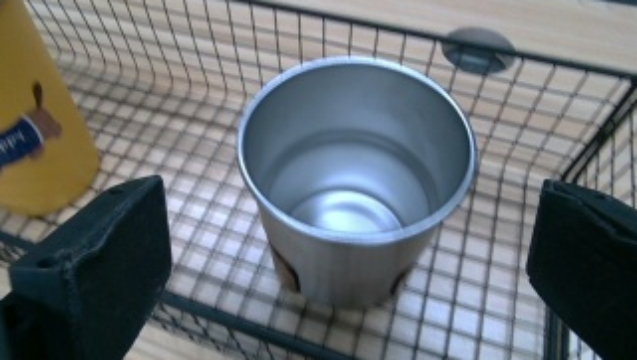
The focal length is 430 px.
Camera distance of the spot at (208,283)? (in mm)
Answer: 205
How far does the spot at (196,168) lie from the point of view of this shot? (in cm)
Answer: 24.3
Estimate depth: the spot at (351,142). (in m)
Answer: 0.199
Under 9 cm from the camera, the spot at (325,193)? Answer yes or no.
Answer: No
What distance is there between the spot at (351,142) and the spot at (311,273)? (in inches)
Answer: 2.7
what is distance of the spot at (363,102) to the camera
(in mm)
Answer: 181
